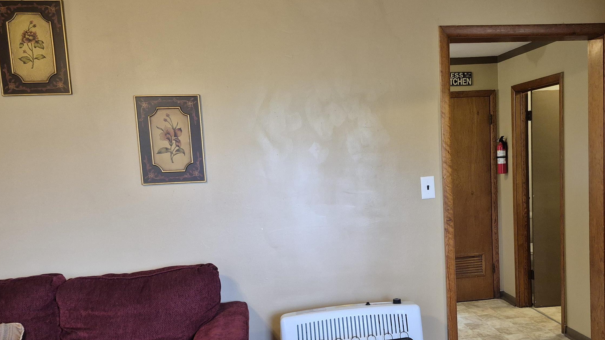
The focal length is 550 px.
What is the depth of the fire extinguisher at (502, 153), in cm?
492.0
